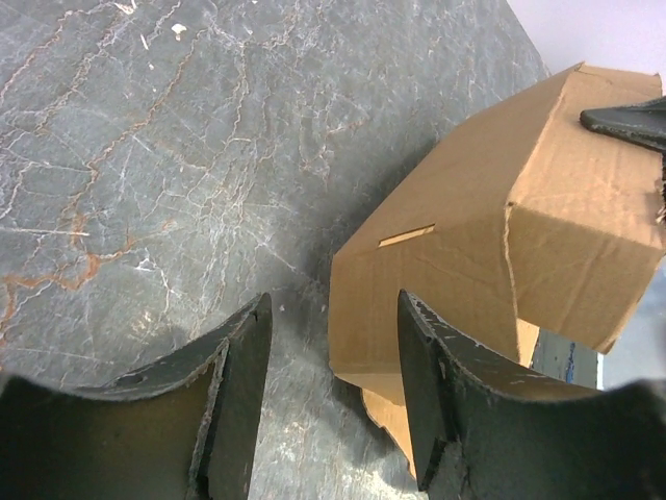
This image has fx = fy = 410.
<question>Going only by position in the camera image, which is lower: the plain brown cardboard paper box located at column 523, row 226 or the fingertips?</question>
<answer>the fingertips</answer>
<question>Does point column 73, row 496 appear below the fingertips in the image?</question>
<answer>yes</answer>
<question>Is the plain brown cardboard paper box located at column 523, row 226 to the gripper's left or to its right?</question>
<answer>right</answer>
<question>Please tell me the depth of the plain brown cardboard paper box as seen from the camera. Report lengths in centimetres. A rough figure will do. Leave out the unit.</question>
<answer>14</answer>
